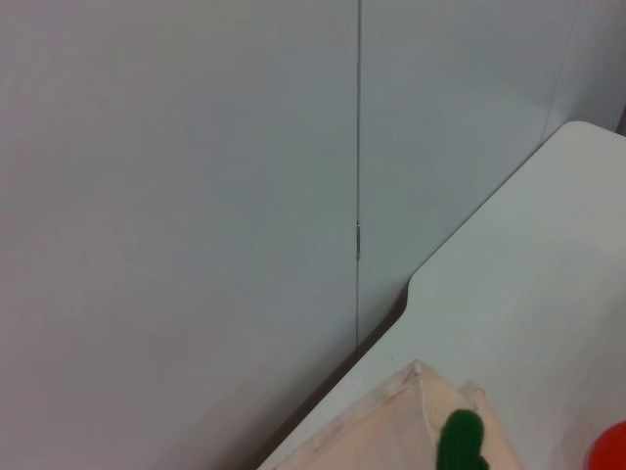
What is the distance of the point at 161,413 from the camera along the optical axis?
16.65 inches

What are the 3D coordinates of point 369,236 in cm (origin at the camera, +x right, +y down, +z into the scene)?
(5.7, -0.1, 53.7)

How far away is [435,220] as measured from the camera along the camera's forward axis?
2.110ft

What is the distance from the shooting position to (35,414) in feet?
1.086

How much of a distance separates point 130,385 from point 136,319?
5.3cm

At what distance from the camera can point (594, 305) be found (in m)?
0.622

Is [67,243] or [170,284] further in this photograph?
[170,284]

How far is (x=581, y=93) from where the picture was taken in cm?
82.6

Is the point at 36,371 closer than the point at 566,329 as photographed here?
Yes

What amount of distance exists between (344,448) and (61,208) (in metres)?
0.359

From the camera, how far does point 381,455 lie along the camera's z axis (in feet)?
1.733

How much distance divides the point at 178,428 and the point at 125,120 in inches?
10.17

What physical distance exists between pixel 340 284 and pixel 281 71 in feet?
0.794

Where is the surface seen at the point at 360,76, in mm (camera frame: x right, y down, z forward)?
(37, -110, 410)

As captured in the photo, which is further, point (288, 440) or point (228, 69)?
point (288, 440)

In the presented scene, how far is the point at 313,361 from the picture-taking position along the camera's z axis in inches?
22.68

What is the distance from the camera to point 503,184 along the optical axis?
75.4cm
